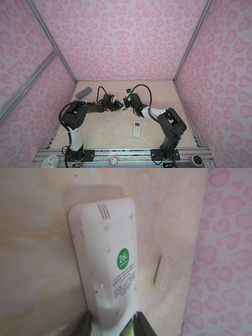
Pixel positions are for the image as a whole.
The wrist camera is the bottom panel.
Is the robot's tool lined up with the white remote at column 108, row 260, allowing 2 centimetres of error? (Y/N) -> N
